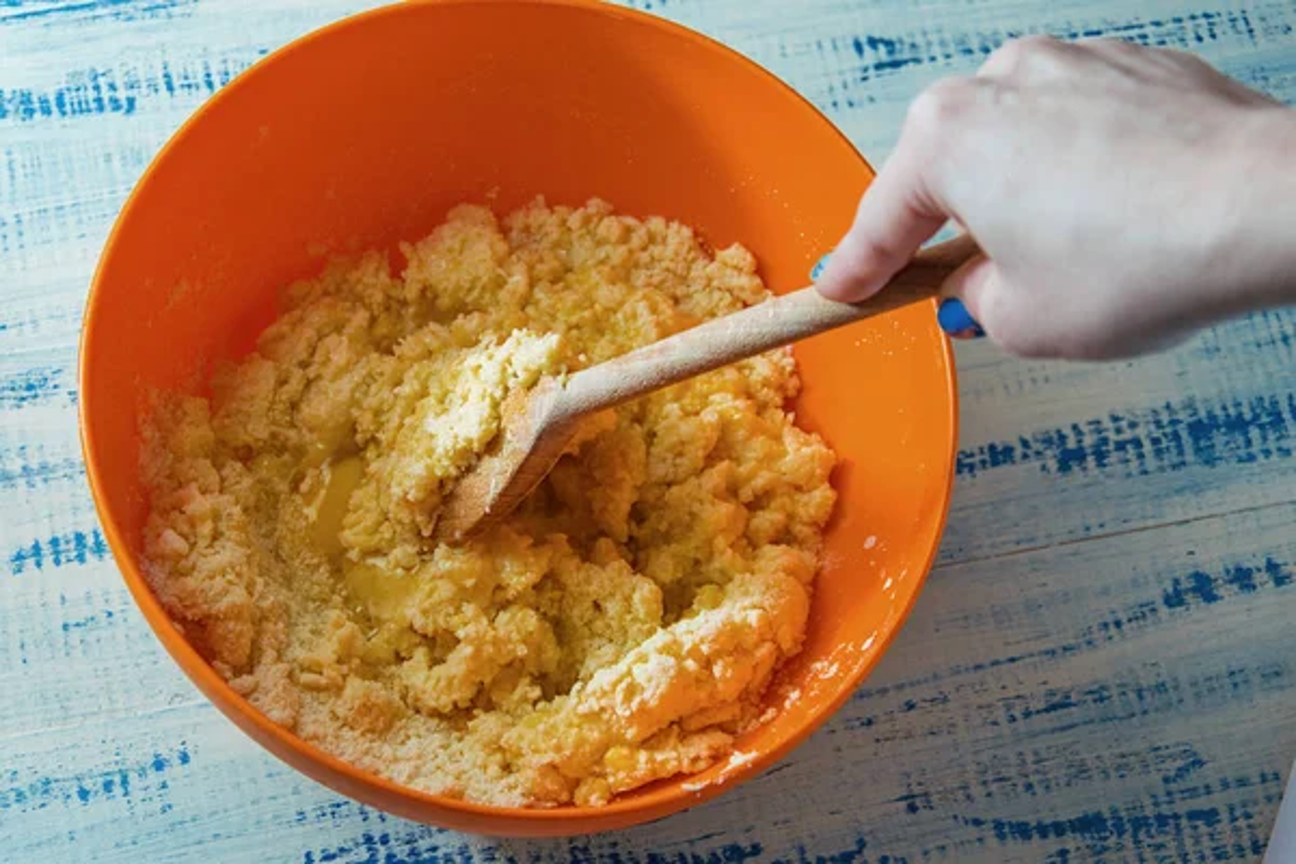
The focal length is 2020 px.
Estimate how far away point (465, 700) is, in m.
0.60
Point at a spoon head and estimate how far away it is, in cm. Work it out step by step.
Pixel: (508, 463)
Edges: (448, 541), (560, 385)
Apparent span = √((560 - 448)² + (541 - 385)²) = 192 px
Actual span ≈ 5.5 cm
Distance = focal length × actual span / apparent span = 2020 × 5.5 / 192 = 57.9 cm
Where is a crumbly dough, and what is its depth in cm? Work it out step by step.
Pixel: (551, 584)
Edges: (150, 519), (824, 519)
Apparent span = 824 - 150 = 674 px
Actual span ≈ 20.5 cm
Distance = focal length × actual span / apparent span = 2020 × 20.5 / 674 = 61.4 cm
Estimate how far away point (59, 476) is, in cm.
64.4
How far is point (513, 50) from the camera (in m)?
0.63
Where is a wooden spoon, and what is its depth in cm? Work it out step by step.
Pixel: (657, 370)
Edges: (446, 500), (964, 236)
Apparent span = √((964 - 446)² + (500 - 236)²) = 581 px
Actual span ≈ 16.2 cm
Distance = focal length × actual span / apparent span = 2020 × 16.2 / 581 = 56.3 cm
